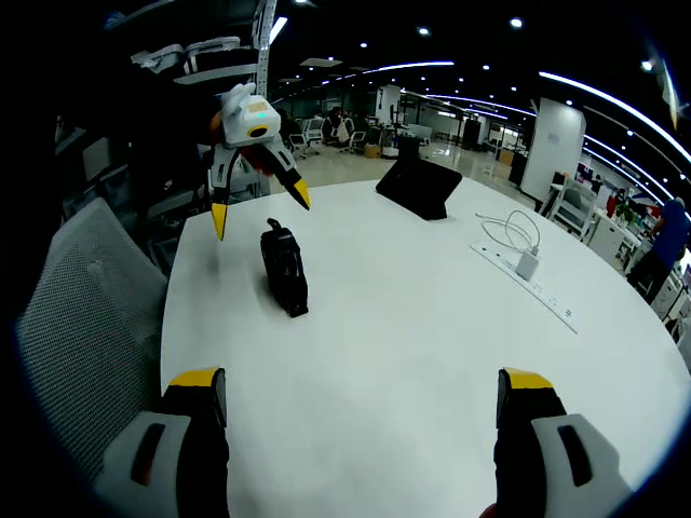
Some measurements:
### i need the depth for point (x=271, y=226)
It's roughly 0.467 m from the lens.

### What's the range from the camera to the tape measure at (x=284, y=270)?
That's 0.260 m.

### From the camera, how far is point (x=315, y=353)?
Depth: 0.241 m.

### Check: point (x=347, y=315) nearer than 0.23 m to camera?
no

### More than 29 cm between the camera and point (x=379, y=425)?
no

